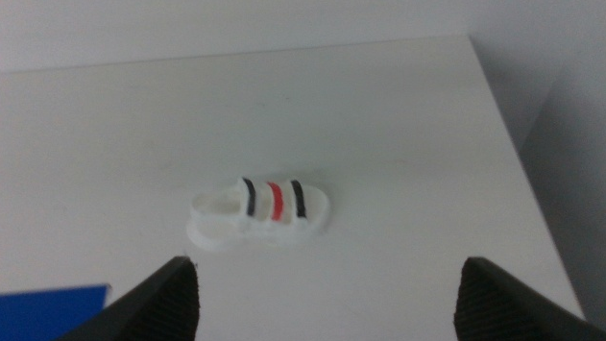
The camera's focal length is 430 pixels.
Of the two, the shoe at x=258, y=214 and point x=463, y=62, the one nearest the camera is the shoe at x=258, y=214.
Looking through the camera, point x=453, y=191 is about 0.436 metres away.
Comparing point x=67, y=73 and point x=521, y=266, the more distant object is point x=67, y=73.
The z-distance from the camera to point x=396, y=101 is 0.517 metres.
